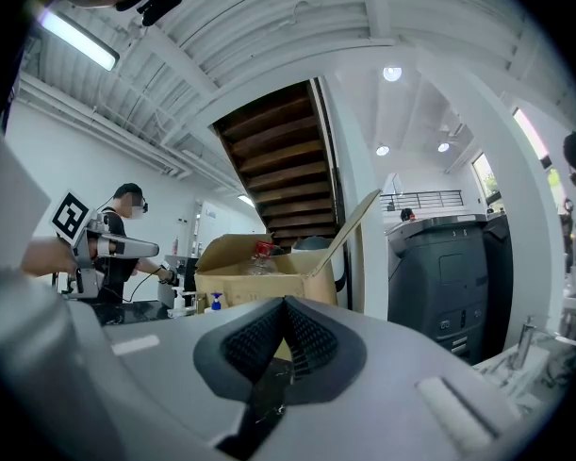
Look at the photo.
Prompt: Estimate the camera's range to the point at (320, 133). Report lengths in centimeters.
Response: About 135.2 cm.

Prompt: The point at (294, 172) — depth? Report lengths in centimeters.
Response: About 179.8 cm.

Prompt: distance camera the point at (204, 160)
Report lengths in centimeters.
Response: About 192.0 cm.

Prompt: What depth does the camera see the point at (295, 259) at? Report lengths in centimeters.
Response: About 93.0 cm.

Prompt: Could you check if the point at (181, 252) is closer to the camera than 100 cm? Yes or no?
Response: No.

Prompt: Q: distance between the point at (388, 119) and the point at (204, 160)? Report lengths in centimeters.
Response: About 512.0 cm.

